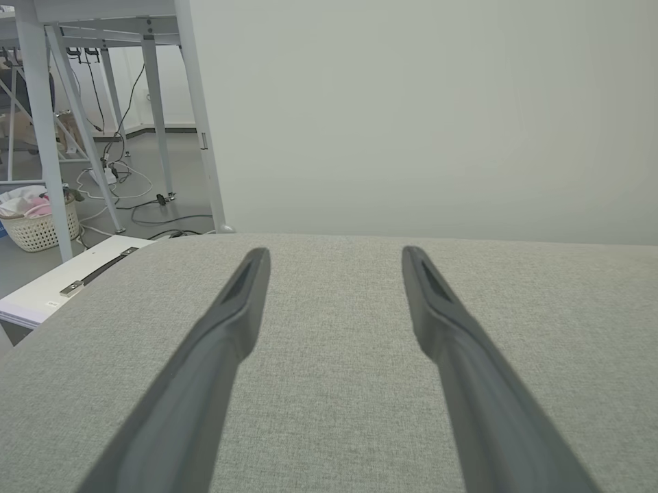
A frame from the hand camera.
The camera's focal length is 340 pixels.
[request] what is distance of the woven basket seen at (38,226) to the camera
(in cm) Roughly is fine.
[reply] Around 116 centimeters.
[request] Determine the distance from the woven basket seen at (38,226) to the spot at (285,394). (in cm) Roughly is fine.
[reply] Around 137 centimeters.
[request] Checking: how far is the spot at (58,388) from the spot at (336,348) in cm? Roughly is fine.
[reply] Around 23 centimeters.
[request] Please tell me the depth of the spot at (336,348) as seen from the camera. (in cm) Roughly is fine.
[reply] Around 29 centimeters.
